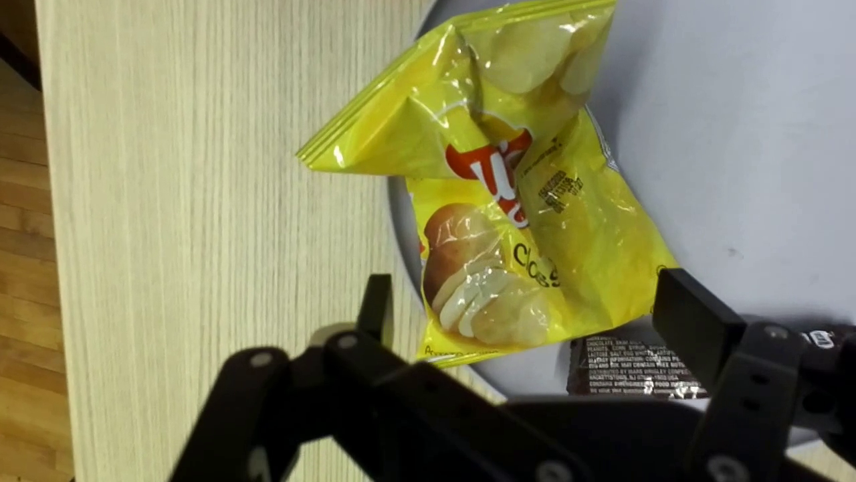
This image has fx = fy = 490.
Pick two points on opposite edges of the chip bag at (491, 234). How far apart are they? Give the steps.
True size: about 13.0 cm
Edges: (443, 24), (518, 349)
Size in pixels = sqrt((518 - 443)^2 + (349 - 24)^2) = 334 px
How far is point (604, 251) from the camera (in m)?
0.209
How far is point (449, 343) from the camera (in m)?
0.219
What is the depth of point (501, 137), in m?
0.176
